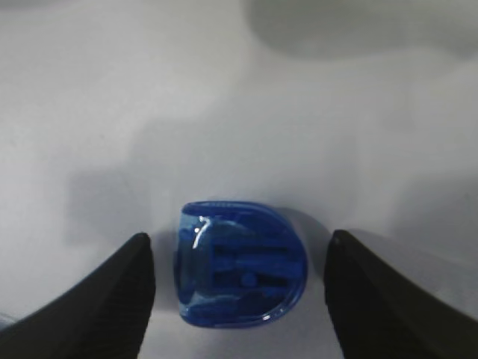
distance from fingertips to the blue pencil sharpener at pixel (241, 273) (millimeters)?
The gap from the gripper tips to the blue pencil sharpener at pixel (241, 273) is around 12 mm.
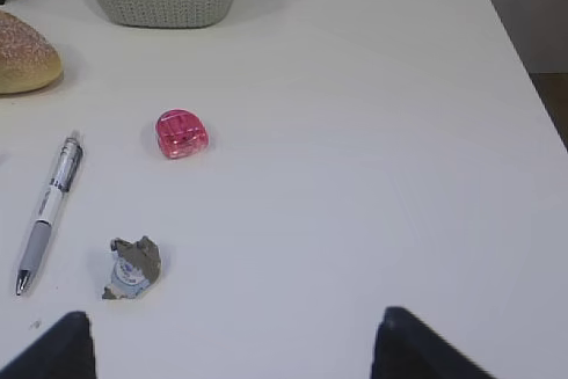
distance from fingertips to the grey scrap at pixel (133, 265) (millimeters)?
The gap from the gripper tips to the grey scrap at pixel (133, 265) is around 252 mm.
